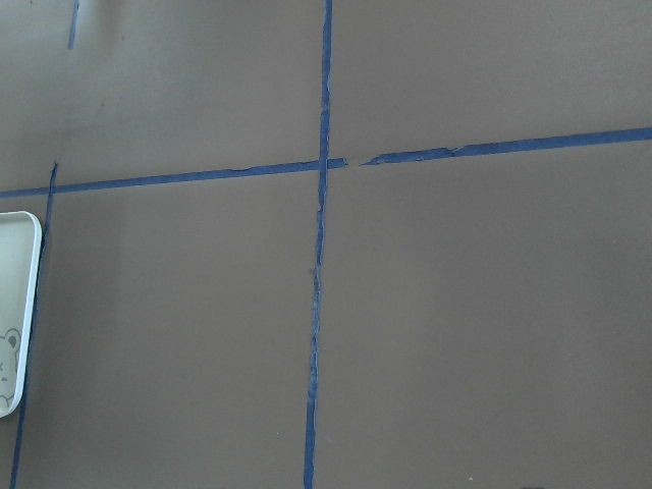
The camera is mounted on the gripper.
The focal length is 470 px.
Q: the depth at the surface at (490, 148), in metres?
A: 0.419 metres.
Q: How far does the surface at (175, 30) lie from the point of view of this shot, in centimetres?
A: 59.2 centimetres.
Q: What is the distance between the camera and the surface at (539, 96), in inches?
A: 16.1 inches.
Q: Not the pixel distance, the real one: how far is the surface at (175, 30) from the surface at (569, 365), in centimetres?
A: 57.2 centimetres.
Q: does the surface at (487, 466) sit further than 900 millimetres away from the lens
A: Nope.
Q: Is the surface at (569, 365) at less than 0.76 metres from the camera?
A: Yep.
